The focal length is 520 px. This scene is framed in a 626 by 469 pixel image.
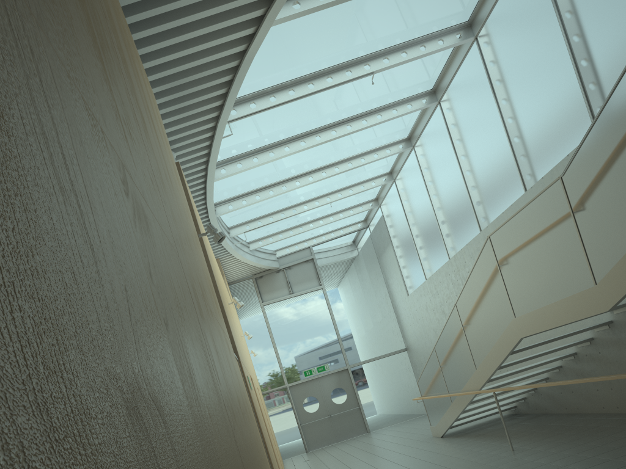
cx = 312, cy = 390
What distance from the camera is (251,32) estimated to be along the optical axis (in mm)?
5464

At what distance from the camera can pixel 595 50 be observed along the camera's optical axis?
5747 millimetres

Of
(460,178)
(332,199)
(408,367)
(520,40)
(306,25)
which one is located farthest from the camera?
(408,367)

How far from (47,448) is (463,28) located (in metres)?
9.57

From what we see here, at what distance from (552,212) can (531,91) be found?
330 centimetres

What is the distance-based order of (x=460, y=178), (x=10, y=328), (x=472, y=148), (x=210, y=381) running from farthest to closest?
(x=460, y=178) → (x=472, y=148) → (x=210, y=381) → (x=10, y=328)

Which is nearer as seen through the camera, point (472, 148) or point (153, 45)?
point (153, 45)

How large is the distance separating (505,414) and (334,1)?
303 inches

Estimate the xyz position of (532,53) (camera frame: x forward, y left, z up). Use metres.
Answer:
(6.75, -2.85, 4.37)

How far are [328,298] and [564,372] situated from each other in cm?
905

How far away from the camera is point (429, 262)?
40.5 feet

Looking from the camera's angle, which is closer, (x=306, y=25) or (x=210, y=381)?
(x=210, y=381)

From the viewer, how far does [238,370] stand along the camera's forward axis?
392 cm

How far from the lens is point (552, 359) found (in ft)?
25.2

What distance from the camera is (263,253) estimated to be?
15.3 meters

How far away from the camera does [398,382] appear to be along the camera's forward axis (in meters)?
16.2

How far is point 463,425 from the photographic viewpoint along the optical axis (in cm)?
1096

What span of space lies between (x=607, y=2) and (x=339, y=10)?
299 centimetres

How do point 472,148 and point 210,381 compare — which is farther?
point 472,148

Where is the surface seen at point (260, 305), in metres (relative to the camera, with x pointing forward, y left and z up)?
(15.91, 1.60, 2.60)

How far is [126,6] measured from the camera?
4.64 m

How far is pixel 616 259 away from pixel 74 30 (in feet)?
14.1

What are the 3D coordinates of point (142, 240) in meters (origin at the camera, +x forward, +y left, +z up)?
(1.10, 0.36, 0.32)
